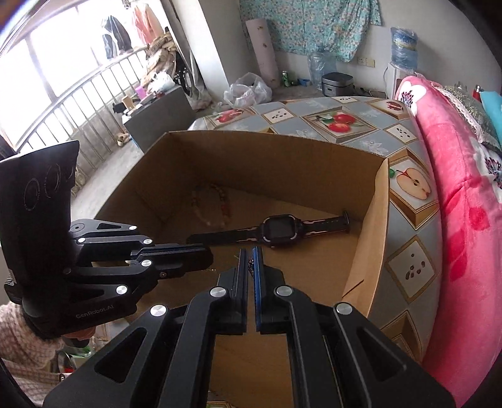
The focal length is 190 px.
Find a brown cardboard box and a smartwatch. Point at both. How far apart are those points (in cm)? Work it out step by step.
Brown cardboard box: at (269, 174), depth ≈ 24.7 cm
Smartwatch: at (283, 230), depth ≈ 23.6 cm
Difference across the image ≈ 7.2 cm
Depth difference = 24.7 - 23.6 = 1.1 cm
Distance = √(difference across the image² + depth difference²) = √(7.2² + 1.1²) = 7.3 cm
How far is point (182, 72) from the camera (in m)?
1.549
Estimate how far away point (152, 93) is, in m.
1.227
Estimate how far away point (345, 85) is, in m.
1.206
